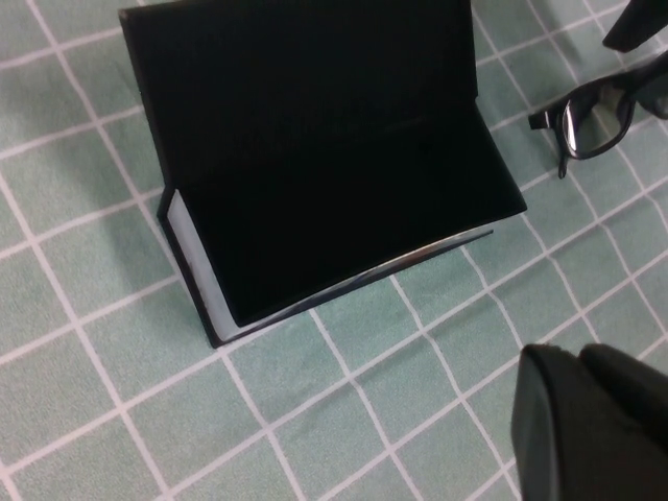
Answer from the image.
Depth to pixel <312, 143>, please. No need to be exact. about 27 cm
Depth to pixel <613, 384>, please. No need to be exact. about 9 cm
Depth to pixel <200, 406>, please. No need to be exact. about 26 cm
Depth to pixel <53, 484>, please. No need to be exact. about 24 cm
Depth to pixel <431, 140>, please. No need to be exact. about 30 cm
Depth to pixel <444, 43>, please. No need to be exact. about 29 cm
